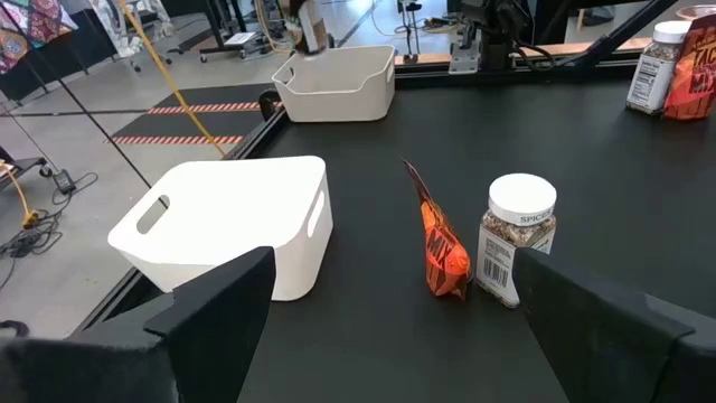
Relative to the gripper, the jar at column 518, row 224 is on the right.
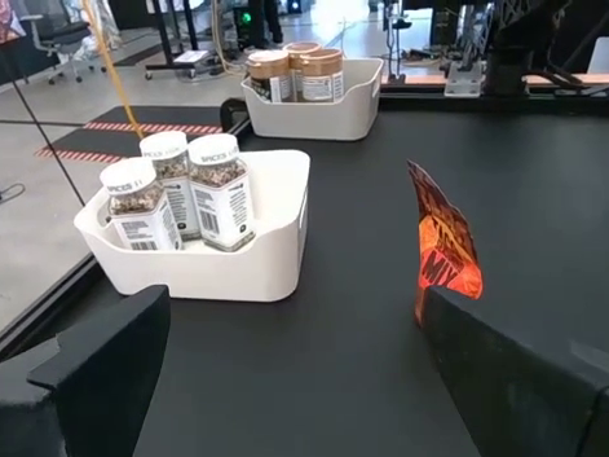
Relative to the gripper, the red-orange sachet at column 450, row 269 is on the right.
